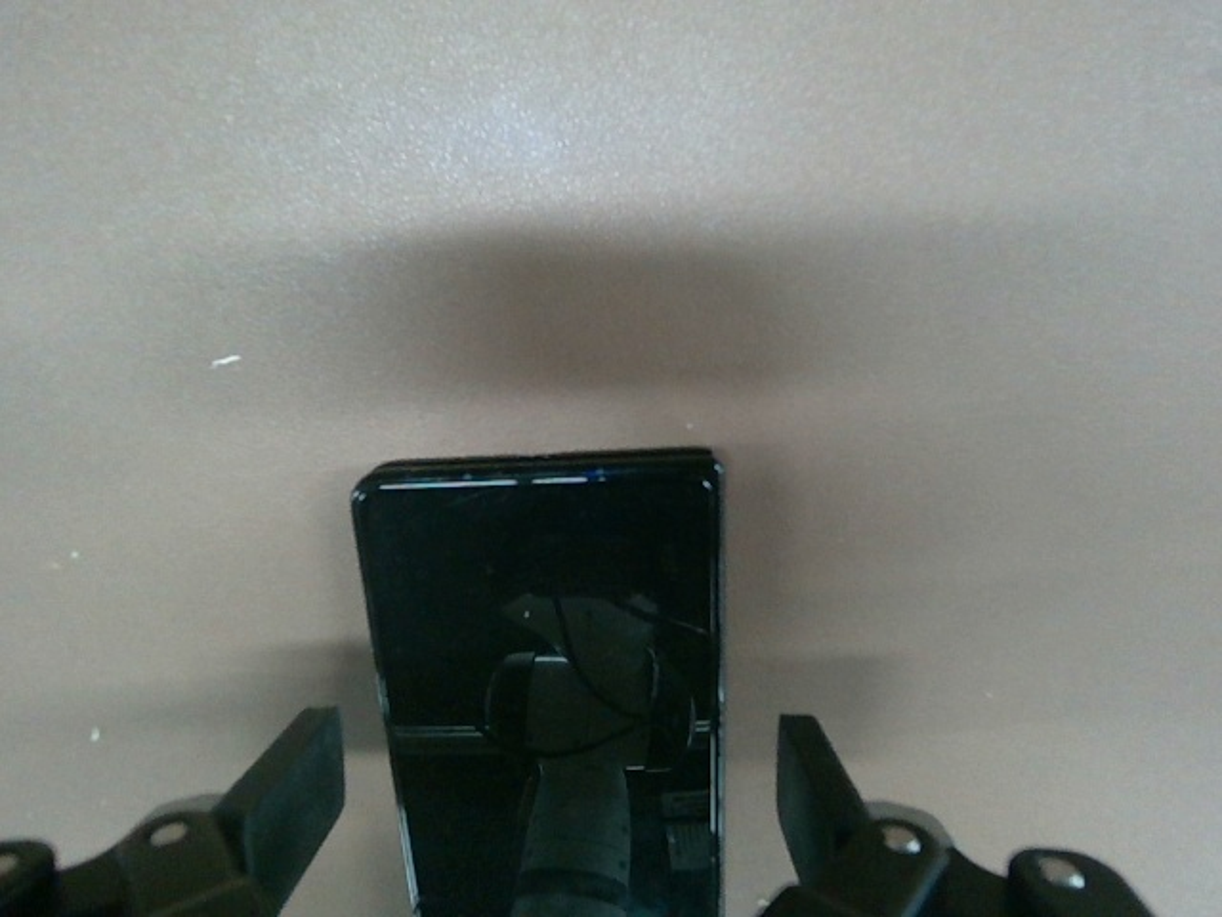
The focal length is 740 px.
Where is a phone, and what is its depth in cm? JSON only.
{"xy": [545, 587], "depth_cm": 14.4}
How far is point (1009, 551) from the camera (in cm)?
15.4
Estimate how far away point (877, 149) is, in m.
0.131
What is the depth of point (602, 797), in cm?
15.6
